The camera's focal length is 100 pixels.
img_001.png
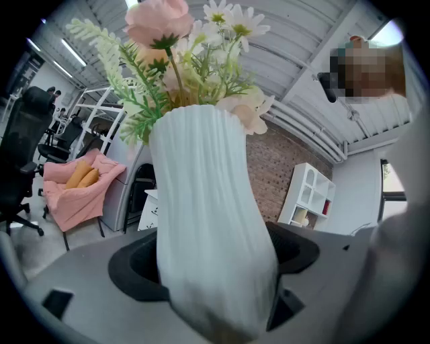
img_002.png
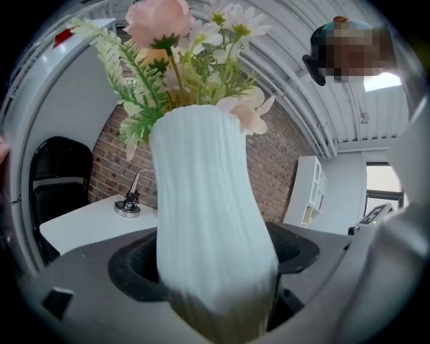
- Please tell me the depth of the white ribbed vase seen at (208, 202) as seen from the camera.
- Roughly 0.05 m.
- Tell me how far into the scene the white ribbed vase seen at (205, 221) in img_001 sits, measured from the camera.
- Roughly 0.05 m.
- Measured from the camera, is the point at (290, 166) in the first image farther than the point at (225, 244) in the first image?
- Yes.
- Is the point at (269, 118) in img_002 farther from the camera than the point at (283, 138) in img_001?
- No.
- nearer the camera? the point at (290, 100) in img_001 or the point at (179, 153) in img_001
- The point at (179, 153) in img_001.
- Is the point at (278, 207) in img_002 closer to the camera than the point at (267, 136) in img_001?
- Yes.
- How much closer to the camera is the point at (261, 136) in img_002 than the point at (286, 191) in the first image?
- 0.47 m.
